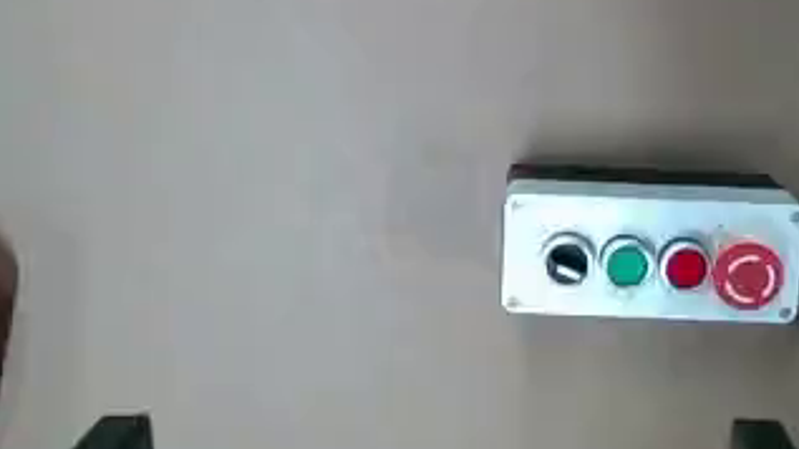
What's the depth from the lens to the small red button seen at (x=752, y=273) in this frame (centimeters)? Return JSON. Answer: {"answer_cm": 53.9}
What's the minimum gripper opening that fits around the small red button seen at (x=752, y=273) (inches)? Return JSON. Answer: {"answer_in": 1.5}
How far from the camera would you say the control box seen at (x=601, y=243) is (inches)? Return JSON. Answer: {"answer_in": 21.7}
